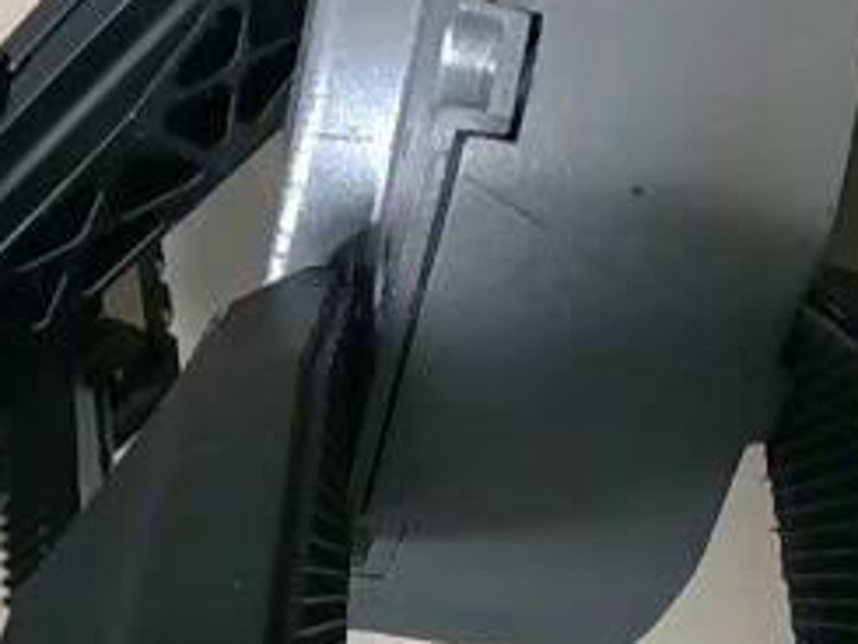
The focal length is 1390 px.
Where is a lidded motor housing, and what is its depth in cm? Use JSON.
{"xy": [632, 113], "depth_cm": 8.1}
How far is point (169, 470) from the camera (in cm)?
6.9
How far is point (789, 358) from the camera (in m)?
0.086
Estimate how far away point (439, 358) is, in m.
0.086
